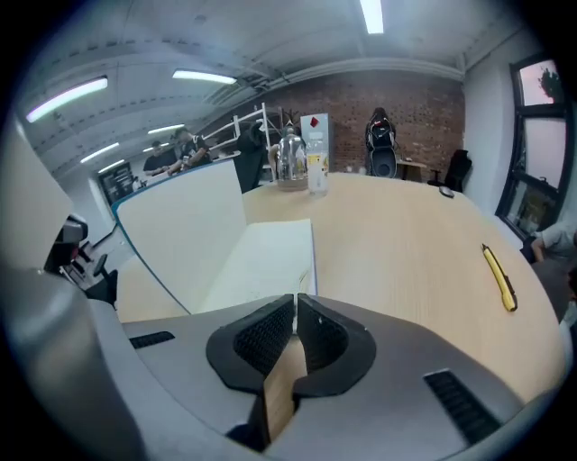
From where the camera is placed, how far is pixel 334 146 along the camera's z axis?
2.418m

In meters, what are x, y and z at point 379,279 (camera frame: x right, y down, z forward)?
(0.112, 0.065, 0.157)

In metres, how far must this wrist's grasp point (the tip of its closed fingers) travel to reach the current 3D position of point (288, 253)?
0.098

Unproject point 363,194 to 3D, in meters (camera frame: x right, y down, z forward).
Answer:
(0.234, -0.125, 0.419)

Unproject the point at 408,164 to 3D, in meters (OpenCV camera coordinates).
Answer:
(1.983, -1.159, 1.789)

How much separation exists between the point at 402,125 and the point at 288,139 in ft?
8.960

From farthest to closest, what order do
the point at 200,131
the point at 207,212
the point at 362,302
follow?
1. the point at 200,131
2. the point at 207,212
3. the point at 362,302

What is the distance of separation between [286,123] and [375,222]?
3.428 meters

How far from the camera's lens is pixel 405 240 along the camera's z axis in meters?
0.210

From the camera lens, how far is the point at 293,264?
0.601 feet

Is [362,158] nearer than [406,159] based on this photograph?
No

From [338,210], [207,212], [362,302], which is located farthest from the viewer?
[338,210]

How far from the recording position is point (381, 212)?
12.05 inches

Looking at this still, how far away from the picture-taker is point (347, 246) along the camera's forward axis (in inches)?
8.67

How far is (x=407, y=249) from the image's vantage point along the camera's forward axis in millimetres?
191

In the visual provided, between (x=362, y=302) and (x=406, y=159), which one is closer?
(x=362, y=302)

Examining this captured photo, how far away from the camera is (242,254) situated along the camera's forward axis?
20.9cm

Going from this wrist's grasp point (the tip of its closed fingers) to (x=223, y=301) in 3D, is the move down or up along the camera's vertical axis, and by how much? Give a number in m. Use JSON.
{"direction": "down", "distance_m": 0.030}

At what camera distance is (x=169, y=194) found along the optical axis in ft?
0.364

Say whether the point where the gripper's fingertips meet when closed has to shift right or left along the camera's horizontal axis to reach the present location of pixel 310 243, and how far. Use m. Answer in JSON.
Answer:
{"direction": "right", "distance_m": 0.034}

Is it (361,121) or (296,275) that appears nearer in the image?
(296,275)

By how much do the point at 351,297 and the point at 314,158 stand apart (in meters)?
0.365

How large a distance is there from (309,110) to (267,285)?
3391 mm

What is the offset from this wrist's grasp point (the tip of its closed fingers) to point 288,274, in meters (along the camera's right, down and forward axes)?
(-0.001, 0.003, 0.062)

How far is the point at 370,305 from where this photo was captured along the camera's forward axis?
0.130 meters

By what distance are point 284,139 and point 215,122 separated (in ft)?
15.653

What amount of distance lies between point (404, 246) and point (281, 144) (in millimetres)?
509
